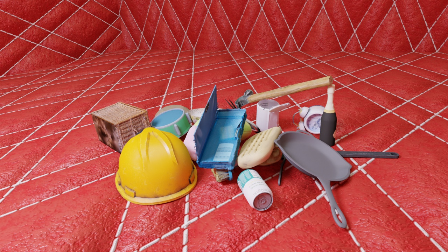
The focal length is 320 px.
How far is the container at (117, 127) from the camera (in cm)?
103.6
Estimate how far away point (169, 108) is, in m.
1.20
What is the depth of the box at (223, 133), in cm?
82.1
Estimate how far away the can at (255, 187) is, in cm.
71.2
